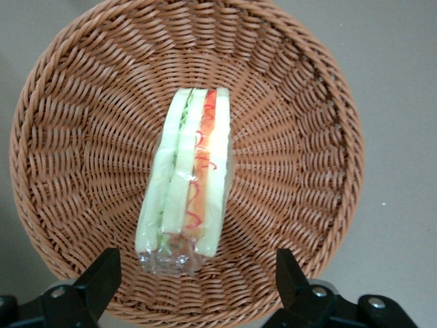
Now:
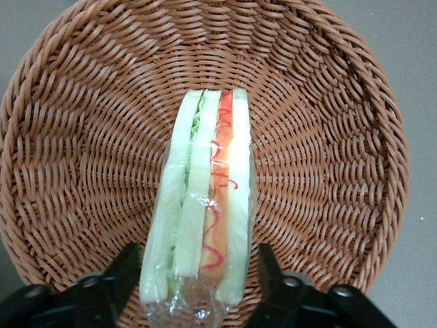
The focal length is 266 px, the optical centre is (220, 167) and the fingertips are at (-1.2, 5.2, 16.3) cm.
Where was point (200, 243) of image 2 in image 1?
[183, 209]
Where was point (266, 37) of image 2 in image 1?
[247, 43]
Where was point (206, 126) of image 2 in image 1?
[193, 118]
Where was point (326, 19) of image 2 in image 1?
[295, 30]
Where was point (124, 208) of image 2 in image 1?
[122, 191]
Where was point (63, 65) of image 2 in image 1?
[71, 66]
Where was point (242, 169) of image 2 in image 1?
[221, 154]
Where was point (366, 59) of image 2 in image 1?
[329, 65]
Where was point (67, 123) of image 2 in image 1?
[74, 115]
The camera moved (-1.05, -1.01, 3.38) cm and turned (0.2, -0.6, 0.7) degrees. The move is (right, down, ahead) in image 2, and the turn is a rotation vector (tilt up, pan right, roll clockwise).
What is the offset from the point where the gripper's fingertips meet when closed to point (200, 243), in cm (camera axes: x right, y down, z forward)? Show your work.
Same point in image 1: (183, 209)
Lens distortion: small
With the camera's turn undone = (183, 209) rotated by (-0.2, 0.6, -0.7) degrees = (186, 210)
Parallax in y = 210 - 243 = -33 px
Pixels from centre = 210 - 167 = 43 px
Depth = (focal length * move down - pixels from centre * move ahead) / parallax = (266 * (-1.01) - 43 * 3.38) / (-33) = (-268.66 - 145.34) / (-33) = -414 / (-33) = 12.5 cm
Right of the camera = (x - centre x) * depth / focal length = (200 - 220) * 12.5 / 266 = -0.9 cm
Down from the camera = (y - centre y) * depth / focal length = (243 - 167) * 12.5 / 266 = 3.6 cm
Offset = (right, down, depth) - fingertips = (-0.9, 3.6, 12.5) - (-1.2, 5.2, 16.3) = (0.3, -1.6, -3.8) cm
Is that point where the fingertips would close? no
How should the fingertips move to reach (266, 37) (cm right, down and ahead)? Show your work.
Same point in image 1: (247, 43)
Lens distortion: small
With the camera's turn undone = (247, 43) rotated by (-0.2, 0.6, -0.7) degrees = (248, 44)
Parallax in x = 248 - 266 = -18 px
Pixels from centre = 248 - 220 = 28 px
Depth = (focal length * move right - pixels from centre * move ahead) / parallax = (266 * (-1.05) - 28 * 3.38) / (-18) = (-279.3 - 94.64) / (-18) = -373.94 / (-18) = 20.8 cm
Right of the camera ~ 3.7 cm
Down from the camera ~ -10.3 cm
Offset = (right, down, depth) - fingertips = (3.7, -10.3, 20.8) - (-1.2, 5.2, 16.3) = (4.9, -15.5, 4.5) cm
Is that point where the fingertips would close? no
